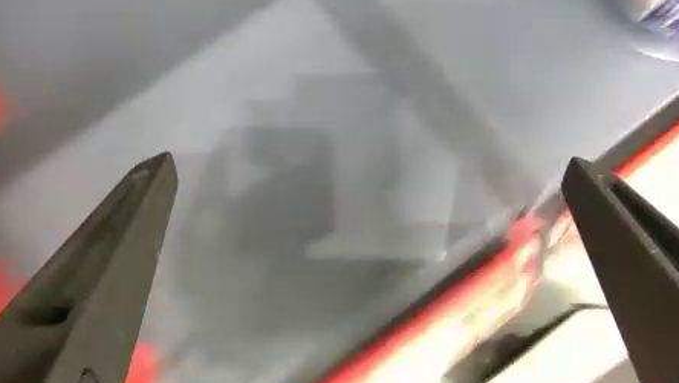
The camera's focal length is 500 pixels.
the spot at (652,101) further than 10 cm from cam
yes
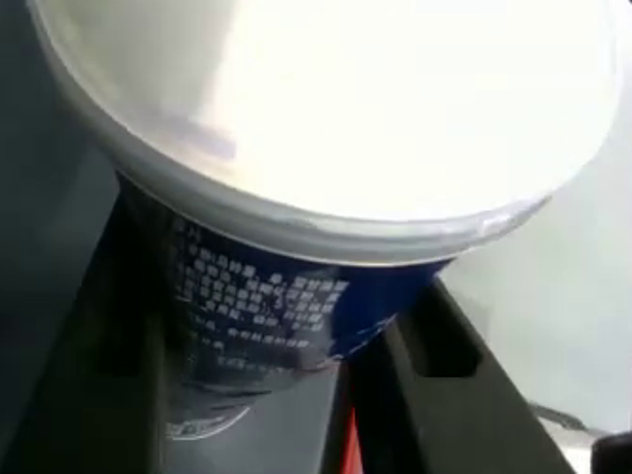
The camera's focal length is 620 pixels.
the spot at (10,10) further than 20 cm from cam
yes
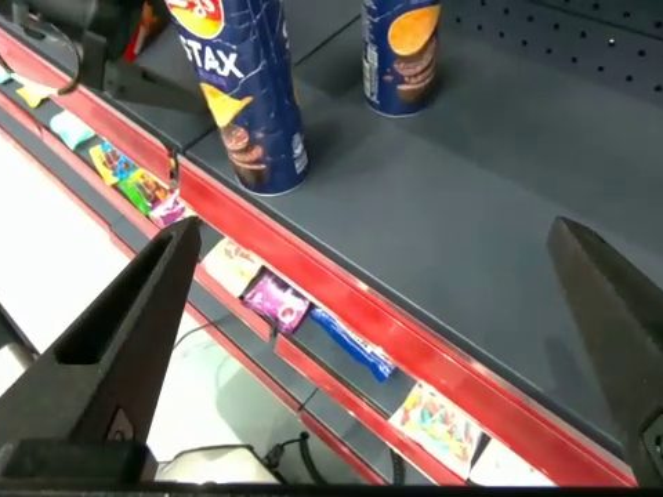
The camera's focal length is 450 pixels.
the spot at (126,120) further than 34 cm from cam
yes
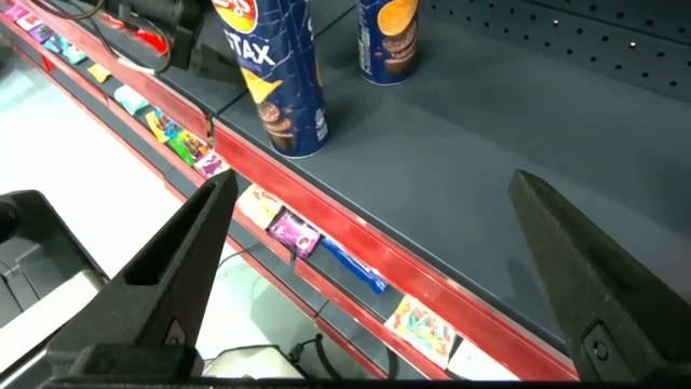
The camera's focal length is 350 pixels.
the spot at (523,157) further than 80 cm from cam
no
